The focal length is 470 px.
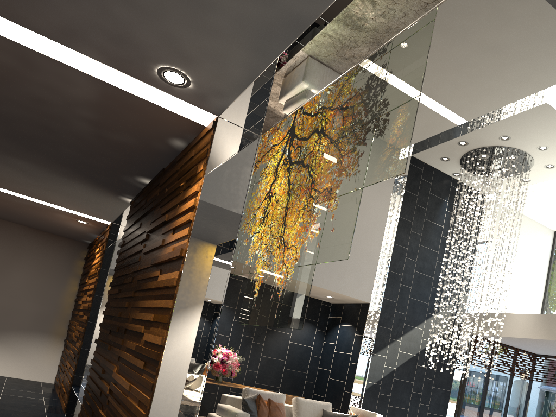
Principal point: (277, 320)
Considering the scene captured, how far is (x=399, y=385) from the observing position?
9476 mm

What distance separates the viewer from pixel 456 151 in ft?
29.2

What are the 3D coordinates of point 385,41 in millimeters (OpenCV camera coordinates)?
(458, -1193, 1999)

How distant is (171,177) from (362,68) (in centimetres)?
187

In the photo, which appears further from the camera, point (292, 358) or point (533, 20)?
point (292, 358)

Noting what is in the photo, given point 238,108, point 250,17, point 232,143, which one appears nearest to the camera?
point 250,17

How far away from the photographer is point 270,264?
185 inches

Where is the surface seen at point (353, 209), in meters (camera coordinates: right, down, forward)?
(0.59, -0.86, 3.62)

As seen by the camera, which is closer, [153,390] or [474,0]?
[153,390]

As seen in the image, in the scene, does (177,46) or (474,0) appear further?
(474,0)

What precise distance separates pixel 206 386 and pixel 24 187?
4.60 m

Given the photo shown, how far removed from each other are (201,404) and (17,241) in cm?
457

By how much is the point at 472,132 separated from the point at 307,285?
6.03m

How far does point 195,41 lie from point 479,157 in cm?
811

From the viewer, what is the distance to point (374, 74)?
380cm

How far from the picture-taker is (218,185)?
2.98 meters

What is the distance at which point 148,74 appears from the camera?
2.66 meters

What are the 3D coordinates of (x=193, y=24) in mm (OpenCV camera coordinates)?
(-391, -1364, 2155)

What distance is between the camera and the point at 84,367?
6.69 m

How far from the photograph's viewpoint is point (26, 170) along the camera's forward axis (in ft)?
16.6

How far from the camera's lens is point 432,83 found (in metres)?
7.10

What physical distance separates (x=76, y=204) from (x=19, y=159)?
1384 millimetres

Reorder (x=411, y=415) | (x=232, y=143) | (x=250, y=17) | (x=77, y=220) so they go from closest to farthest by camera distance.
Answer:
(x=250, y=17), (x=232, y=143), (x=77, y=220), (x=411, y=415)
